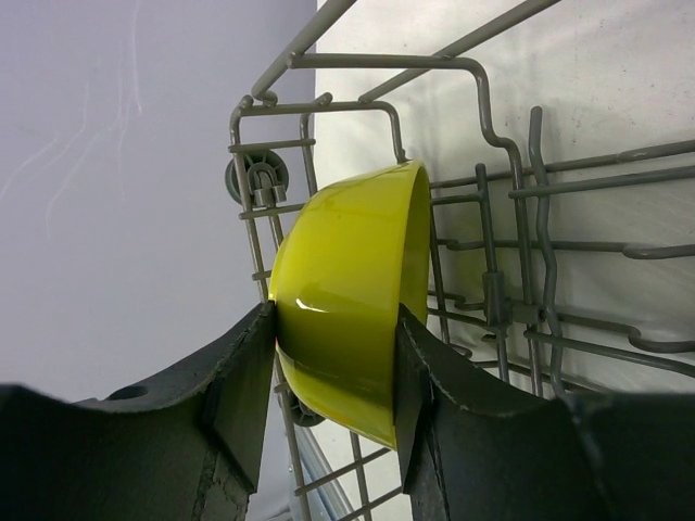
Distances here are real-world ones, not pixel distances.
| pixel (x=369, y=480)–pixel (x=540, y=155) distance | 33cm |
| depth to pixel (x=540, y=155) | 15cm |
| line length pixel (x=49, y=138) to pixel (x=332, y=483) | 44cm |
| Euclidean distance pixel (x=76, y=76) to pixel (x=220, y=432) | 28cm |
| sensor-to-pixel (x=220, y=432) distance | 9cm |
